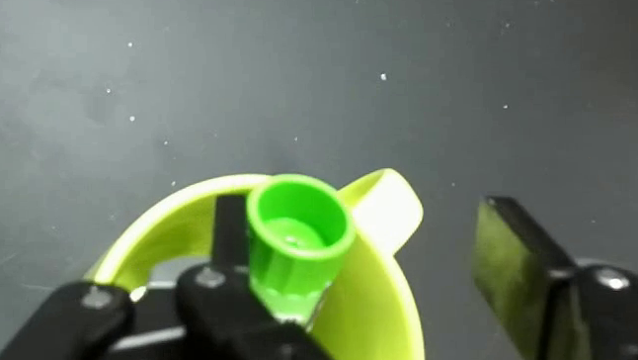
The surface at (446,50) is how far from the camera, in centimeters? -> That's 33.5 cm.
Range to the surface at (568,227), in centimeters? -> I'd estimate 34.0 cm.
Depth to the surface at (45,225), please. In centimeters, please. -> Close to 24.8 cm.
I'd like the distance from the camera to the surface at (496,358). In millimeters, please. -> Depth: 311 mm.
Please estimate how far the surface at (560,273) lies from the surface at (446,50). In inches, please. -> My estimate is 8.4 in.
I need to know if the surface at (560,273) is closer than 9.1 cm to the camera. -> no
